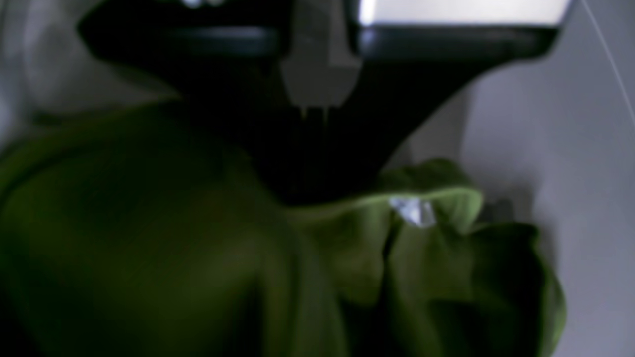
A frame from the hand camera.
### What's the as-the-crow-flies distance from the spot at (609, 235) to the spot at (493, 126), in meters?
0.121 m

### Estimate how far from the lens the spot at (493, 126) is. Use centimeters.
14.2 cm

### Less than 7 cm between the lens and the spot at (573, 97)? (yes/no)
no

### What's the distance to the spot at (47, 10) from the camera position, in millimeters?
88 mm

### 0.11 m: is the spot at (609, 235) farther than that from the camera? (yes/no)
yes

